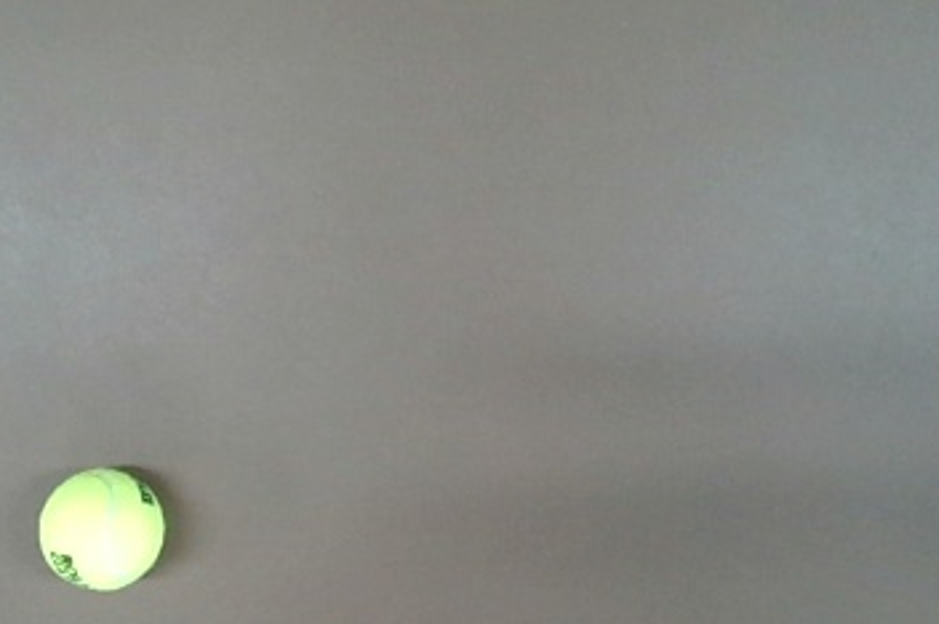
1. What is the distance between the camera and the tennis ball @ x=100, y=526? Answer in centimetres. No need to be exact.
56 cm.
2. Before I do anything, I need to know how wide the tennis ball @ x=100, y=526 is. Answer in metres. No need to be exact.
0.07 m.
